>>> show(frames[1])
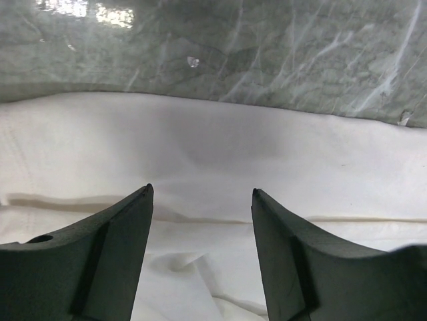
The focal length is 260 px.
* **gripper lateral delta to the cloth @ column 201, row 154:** left 0.3 cm
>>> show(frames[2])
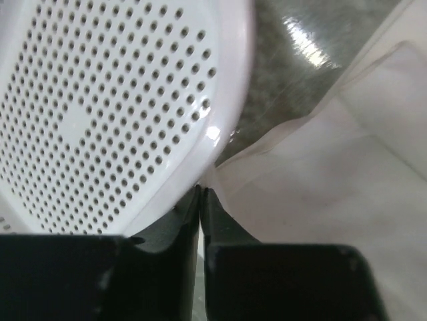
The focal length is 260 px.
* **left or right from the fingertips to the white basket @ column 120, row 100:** left
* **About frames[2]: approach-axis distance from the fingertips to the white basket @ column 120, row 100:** 7.3 cm
